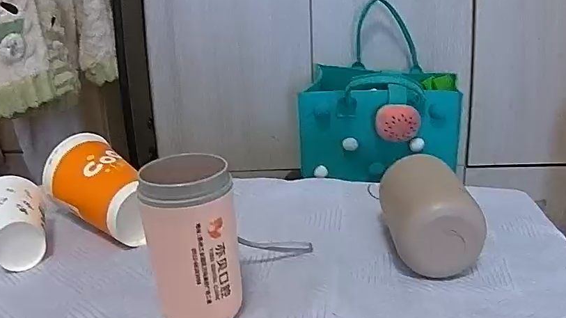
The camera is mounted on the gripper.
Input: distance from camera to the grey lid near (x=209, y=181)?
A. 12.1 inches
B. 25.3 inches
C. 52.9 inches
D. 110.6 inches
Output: A
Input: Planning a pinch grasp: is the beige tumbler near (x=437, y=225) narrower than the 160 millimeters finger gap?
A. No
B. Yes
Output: B
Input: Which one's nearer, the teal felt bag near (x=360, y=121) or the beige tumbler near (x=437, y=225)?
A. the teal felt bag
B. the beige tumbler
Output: B
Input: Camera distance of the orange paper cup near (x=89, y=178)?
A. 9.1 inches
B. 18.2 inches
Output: B
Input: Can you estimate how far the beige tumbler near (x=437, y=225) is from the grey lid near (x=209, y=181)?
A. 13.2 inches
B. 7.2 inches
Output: B
